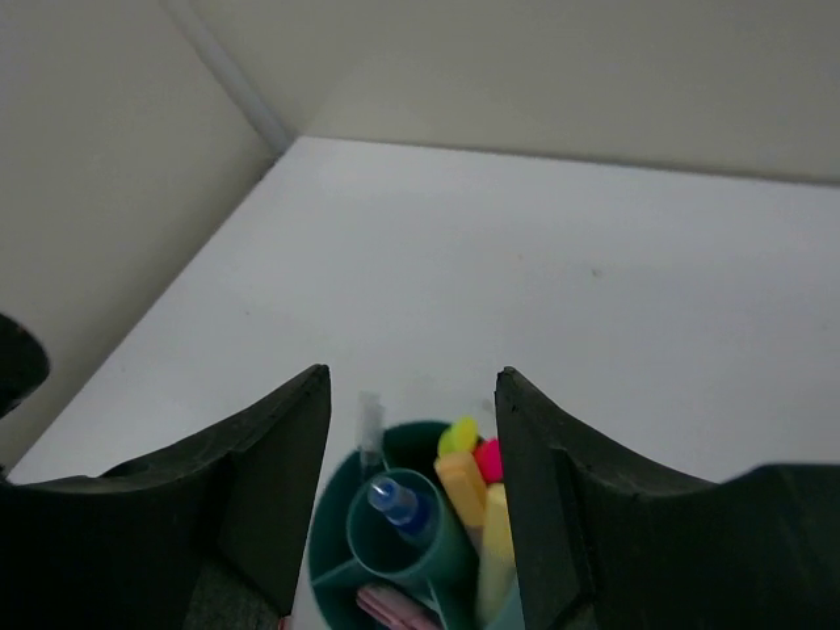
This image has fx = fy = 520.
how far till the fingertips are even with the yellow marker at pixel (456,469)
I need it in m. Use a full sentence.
The forward distance from the fingertips along the approach axis to the yellow marker at pixel (456,469) is 0.04 metres.
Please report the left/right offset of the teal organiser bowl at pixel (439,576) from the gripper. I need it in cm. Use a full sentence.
Relative to the jaws, the side-to-side position of the teal organiser bowl at pixel (439,576) is 1 centimetre right.
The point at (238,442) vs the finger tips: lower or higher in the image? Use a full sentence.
The point at (238,442) is lower in the image.
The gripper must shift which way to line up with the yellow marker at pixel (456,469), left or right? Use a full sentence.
Relative to the gripper, the yellow marker at pixel (456,469) is on the right.
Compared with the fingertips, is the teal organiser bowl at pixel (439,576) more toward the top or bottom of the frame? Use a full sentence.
The teal organiser bowl at pixel (439,576) is closer to the bottom edge than the fingertips.
